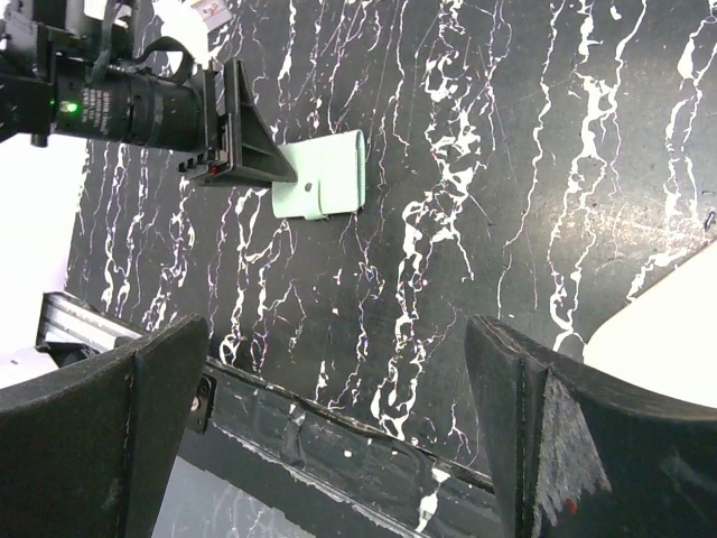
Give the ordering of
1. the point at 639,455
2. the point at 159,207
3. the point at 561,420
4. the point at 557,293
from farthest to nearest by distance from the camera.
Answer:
the point at 159,207, the point at 557,293, the point at 561,420, the point at 639,455

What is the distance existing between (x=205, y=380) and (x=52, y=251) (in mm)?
397

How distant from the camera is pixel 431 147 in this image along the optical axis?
397 millimetres

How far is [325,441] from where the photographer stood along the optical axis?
44.3 cm

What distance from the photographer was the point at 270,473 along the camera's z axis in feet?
1.55

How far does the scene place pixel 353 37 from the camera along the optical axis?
0.44 m

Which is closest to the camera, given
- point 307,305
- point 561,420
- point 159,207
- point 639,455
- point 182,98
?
point 639,455

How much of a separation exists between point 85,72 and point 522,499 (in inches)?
14.57

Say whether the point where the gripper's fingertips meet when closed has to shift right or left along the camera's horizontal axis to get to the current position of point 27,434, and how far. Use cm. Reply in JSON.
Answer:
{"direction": "left", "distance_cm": 4.2}

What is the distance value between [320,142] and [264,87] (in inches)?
4.87

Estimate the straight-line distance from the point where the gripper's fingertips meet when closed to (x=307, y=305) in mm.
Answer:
312

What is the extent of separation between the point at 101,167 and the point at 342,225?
445 millimetres

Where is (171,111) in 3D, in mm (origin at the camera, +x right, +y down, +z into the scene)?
(-153, -132, 358)

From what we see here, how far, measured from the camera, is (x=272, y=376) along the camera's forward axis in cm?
47.7

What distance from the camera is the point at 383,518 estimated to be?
0.40 metres

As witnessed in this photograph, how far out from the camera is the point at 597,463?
71mm

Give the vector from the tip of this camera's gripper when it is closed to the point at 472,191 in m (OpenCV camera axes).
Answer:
(0.105, -0.087, 0.228)

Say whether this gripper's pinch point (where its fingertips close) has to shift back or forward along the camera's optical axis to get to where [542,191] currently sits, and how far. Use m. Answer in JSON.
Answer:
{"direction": "forward", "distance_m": 0.200}

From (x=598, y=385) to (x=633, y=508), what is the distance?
2.3 cm

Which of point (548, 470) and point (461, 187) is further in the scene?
point (461, 187)

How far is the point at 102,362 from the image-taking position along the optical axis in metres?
0.10

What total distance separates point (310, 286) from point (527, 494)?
0.37 meters

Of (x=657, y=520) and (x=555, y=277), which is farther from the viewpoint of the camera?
(x=555, y=277)

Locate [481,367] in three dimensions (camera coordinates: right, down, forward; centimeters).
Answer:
(3.6, 2.8, 13.0)

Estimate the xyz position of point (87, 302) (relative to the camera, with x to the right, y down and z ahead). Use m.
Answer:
(-0.412, 0.044, 0.664)

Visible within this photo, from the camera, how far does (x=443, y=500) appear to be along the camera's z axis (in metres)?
0.38

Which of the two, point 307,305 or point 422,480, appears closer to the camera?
point 422,480
